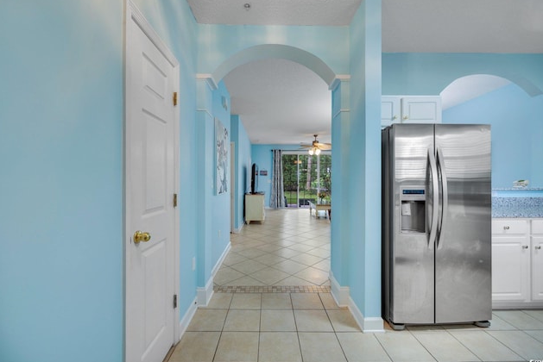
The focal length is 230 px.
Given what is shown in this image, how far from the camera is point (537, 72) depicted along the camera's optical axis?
2849mm

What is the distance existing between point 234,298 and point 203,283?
397mm

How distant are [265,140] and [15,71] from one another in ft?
28.8

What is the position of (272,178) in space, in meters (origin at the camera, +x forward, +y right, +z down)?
(10.36, 0.04, -0.11)

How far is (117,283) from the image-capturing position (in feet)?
3.69

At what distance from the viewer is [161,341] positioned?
1.58 meters

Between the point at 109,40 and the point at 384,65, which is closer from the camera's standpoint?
the point at 109,40

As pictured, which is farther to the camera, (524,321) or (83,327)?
(524,321)

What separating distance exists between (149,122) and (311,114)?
460cm

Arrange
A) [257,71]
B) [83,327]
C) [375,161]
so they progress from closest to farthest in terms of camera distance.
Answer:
[83,327] → [375,161] → [257,71]

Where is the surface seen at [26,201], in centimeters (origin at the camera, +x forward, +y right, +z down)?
(69, -73, 6)

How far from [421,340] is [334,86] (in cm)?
248

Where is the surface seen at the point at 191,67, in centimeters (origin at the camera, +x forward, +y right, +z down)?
(219, -76, -108)

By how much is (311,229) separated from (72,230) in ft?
18.7

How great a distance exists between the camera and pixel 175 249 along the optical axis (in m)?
1.80

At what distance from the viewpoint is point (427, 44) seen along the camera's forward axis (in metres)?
2.68

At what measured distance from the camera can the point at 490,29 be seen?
2.44 m

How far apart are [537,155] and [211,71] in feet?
13.7

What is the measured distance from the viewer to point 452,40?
8.55 feet

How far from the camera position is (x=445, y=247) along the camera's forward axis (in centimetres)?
200

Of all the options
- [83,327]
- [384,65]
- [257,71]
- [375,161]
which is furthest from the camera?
[257,71]

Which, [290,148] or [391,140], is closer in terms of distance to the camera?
[391,140]

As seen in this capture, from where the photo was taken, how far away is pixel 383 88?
9.22 feet
